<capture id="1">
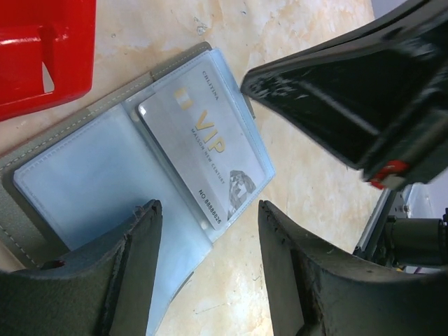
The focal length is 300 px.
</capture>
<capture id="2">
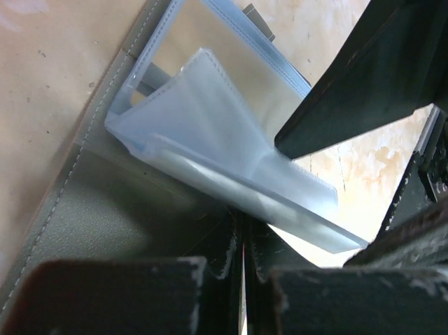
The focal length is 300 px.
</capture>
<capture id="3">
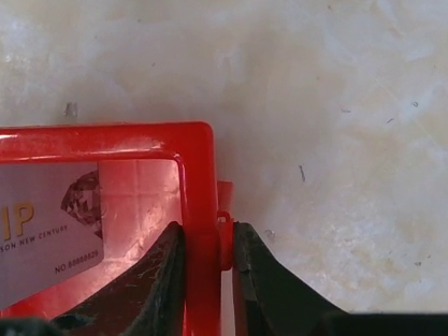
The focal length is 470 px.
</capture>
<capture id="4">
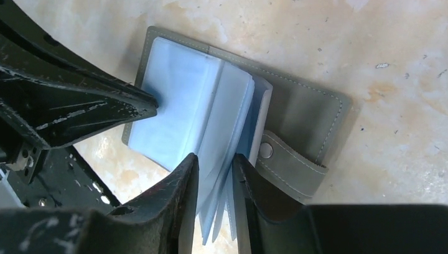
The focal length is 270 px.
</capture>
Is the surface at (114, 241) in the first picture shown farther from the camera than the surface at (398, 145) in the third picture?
No.
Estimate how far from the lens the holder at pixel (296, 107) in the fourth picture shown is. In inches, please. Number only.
6.7
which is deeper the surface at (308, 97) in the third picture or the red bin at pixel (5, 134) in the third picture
surface at (308, 97) in the third picture
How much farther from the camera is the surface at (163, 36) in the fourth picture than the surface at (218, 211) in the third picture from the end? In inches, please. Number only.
2.5
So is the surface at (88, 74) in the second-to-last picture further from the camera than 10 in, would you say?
No.
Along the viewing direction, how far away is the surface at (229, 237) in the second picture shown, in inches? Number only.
3.9
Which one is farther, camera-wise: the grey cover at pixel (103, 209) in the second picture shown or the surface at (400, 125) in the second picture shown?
surface at (400, 125) in the second picture shown
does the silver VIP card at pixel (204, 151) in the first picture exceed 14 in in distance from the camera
No.
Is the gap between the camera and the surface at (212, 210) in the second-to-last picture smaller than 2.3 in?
No.
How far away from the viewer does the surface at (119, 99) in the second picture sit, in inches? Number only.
4.8
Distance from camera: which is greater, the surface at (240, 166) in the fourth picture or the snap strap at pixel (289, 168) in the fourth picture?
snap strap at pixel (289, 168) in the fourth picture
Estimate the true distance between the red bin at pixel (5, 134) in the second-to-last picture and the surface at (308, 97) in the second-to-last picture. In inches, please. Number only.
4.8
